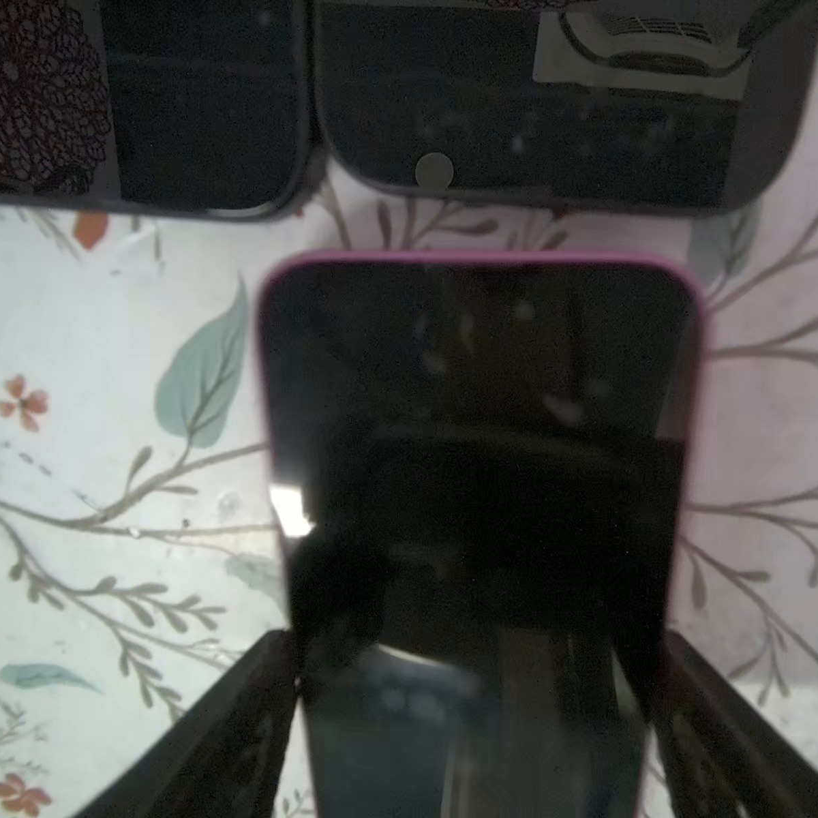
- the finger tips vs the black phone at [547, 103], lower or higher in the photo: Lower.
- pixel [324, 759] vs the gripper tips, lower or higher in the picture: Lower.
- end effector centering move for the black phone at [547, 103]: 1.2 centimeters right, 9.3 centimeters up.
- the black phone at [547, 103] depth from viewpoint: 6.7 centimeters.
